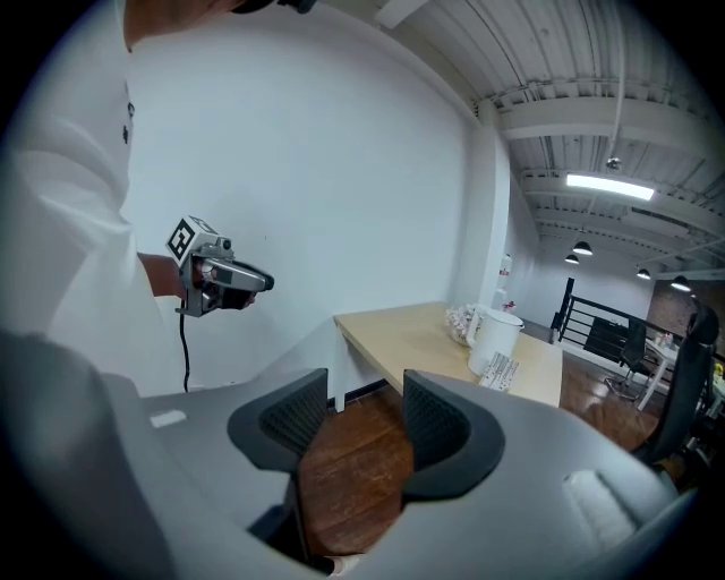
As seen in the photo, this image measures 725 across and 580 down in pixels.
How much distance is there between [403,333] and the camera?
31.78 inches

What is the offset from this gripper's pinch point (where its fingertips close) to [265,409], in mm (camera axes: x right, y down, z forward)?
(-33, -3, -51)

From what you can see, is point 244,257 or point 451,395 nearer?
point 451,395

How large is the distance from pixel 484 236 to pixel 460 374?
133.7 cm

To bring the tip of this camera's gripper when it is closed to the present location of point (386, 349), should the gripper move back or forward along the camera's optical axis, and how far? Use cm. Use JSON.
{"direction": "forward", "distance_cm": 56.0}

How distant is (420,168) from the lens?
999mm

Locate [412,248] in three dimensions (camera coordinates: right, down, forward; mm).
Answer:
(332, -266, 1127)

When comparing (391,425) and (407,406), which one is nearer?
(407,406)

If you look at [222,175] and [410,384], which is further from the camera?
[222,175]

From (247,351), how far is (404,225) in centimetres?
115.1

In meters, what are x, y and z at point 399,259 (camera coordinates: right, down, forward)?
(0.228, -0.180, 1.088)

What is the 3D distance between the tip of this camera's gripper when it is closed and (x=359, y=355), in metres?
1.039

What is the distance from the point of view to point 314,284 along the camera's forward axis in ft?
2.753

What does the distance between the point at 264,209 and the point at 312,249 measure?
0.282m

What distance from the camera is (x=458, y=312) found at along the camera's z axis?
2.383ft

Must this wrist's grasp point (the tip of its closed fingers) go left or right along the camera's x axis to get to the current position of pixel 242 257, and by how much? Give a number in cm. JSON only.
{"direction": "left", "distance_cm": 51.3}

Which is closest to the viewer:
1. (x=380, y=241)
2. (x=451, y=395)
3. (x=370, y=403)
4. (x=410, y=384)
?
(x=451, y=395)

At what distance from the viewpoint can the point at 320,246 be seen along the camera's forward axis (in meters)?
0.807

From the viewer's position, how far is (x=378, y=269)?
3.348ft

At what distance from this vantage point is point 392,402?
3.902 feet

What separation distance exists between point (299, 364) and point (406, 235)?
1.024 meters

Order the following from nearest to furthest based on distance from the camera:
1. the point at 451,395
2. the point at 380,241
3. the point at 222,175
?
the point at 451,395
the point at 222,175
the point at 380,241

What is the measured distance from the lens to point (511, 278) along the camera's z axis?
8.465 ft

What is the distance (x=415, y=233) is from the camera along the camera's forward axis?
1.106m

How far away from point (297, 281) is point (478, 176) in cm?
182.5

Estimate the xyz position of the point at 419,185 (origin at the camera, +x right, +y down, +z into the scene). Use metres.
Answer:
(0.375, -0.693, 1.028)

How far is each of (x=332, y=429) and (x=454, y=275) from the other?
5.233 feet
